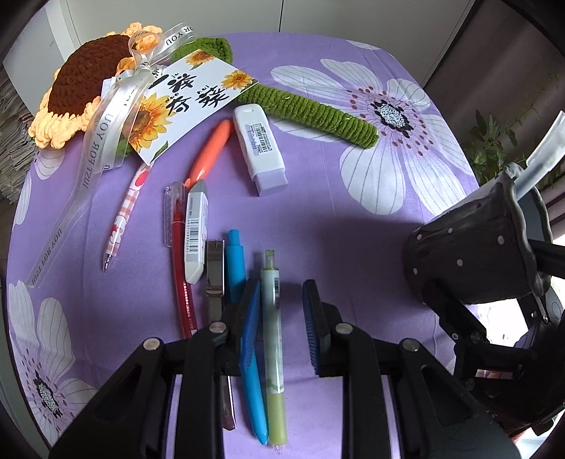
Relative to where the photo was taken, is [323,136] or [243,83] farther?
[323,136]

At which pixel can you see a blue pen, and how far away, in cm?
(236, 266), 12.2 cm

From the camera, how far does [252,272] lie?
13.0 cm

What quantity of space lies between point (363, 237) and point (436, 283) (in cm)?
5.9

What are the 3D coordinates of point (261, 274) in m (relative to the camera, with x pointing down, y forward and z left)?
(0.025, 0.123, 0.012)

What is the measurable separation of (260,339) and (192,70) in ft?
0.707

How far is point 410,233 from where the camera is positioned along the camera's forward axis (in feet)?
0.491

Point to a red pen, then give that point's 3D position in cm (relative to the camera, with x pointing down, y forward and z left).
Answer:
(180, 254), at (1.5, 12.2, 6.1)

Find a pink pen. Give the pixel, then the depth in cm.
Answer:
(122, 218), 12.4 cm

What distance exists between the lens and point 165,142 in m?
0.130

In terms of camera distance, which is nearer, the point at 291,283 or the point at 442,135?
the point at 291,283

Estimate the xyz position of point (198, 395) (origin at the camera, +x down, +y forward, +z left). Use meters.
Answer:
(0.042, 0.042, 0.022)

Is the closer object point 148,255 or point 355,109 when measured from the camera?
point 148,255

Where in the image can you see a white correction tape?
(196,233)

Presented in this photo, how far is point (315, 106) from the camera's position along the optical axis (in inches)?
6.04

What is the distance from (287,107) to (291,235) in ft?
0.333

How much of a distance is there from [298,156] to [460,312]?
0.153 metres

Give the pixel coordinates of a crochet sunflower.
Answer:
[83,89]

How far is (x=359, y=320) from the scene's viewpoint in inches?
4.92

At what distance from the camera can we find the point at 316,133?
0.172 meters

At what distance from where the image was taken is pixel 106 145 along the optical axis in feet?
0.372

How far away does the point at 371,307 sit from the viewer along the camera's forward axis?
12.8 centimetres

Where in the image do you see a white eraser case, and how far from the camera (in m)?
(261,146), 0.142 m
